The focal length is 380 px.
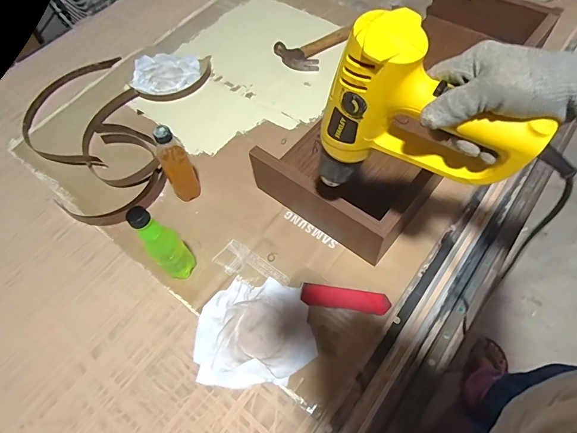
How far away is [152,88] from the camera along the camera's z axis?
93.5 centimetres

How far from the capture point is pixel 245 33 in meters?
1.047

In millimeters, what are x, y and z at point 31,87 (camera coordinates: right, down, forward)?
(-683, -343, 999)

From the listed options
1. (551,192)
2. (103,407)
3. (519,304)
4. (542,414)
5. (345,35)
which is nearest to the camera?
(542,414)

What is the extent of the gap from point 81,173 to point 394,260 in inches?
26.71

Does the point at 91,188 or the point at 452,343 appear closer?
the point at 452,343

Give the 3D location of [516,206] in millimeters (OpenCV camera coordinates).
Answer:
(496, -21, 816)

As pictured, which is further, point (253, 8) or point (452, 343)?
point (253, 8)

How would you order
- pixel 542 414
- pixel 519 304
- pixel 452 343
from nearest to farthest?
pixel 542 414 < pixel 452 343 < pixel 519 304

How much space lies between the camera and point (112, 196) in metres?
0.781

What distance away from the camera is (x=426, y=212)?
27.96 inches

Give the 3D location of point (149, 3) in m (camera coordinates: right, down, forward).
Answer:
(-0.443, -0.677, 1.190)

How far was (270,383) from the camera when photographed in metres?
0.580

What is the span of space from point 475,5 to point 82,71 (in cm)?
102.2

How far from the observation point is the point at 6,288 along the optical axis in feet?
2.301

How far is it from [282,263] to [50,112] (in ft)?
2.375

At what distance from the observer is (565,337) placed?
48.15 inches

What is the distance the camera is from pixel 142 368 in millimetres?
615

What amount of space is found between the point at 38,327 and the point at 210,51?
77.5cm

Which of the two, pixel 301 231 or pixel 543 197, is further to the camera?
pixel 543 197

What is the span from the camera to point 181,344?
63.2cm

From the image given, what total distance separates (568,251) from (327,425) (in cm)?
125.9

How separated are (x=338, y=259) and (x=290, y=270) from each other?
0.298 ft
